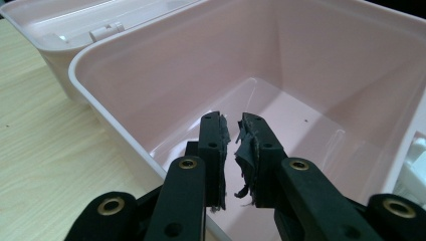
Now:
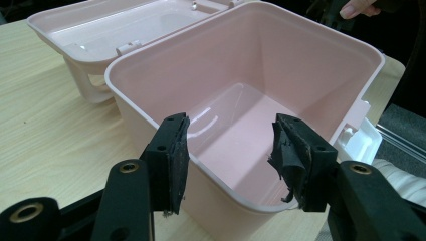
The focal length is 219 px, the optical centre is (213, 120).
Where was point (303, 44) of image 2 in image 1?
[332, 27]
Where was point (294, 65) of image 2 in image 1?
[319, 54]
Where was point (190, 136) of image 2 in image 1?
hidden
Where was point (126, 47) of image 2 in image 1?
[102, 31]
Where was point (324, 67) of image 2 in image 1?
[358, 55]
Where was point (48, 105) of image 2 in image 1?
[35, 107]
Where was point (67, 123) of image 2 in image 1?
[54, 126]
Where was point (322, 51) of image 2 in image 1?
[356, 34]
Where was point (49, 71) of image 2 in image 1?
[40, 69]
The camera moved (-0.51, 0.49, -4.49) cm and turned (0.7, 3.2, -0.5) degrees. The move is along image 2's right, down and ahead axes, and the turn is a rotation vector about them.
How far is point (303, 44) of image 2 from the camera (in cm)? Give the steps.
Match in image 1: (332, 27)
Lens distortion: small
Corrected for the turn = (332, 27) rotated by (-0.7, -3.2, 0.5) degrees = (317, 34)
Shift in x = 317 − 303 = 14 px
Pixels from centre = 317 − 213 = 104 px
Depth = (focal length × move right − pixels from centre × move ahead) ÷ shift = (219 × (-0.51) − 104 × (-4.49)) ÷ 14 = (-111.69 − (-466.96)) ÷ 14 = 355.27 ÷ 14 = 25.4 cm
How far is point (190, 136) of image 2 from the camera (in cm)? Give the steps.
Match in image 1: hidden, so can't triangulate
Depth ≈ 27.9 cm
